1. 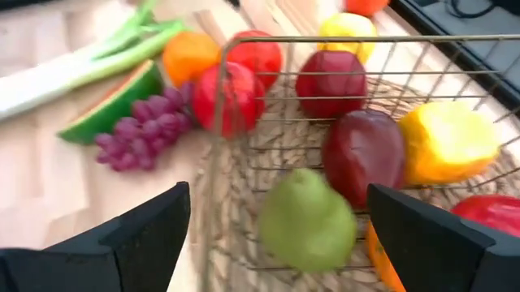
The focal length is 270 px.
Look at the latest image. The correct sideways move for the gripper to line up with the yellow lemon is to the right.
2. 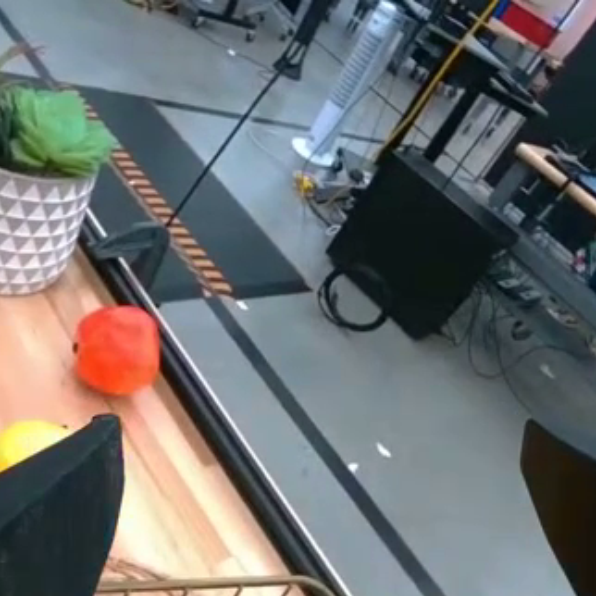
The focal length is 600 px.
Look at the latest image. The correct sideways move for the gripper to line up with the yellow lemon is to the left.
